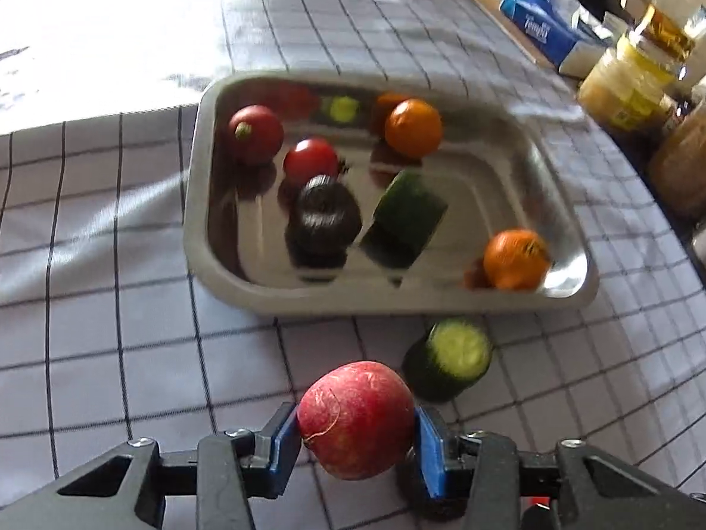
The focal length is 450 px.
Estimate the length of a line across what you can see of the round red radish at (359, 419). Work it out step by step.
True span: about 3.6 cm
Endpoints: (314, 454), (406, 385)
Apparent span = sqrt((406 - 314)^2 + (454 - 385)^2) = 115 px
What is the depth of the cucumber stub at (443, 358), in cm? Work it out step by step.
True span: about 3.1 cm
Endpoints: (424, 337), (469, 386)
Apparent span = sqrt((469 - 424)^2 + (386 - 337)^2) = 67 px
Distance = focal length * true span / apparent span = 450 * 3.1 / 67 = 20.8 cm
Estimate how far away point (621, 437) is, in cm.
24.8
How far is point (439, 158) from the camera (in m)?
0.31
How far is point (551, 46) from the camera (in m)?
0.46
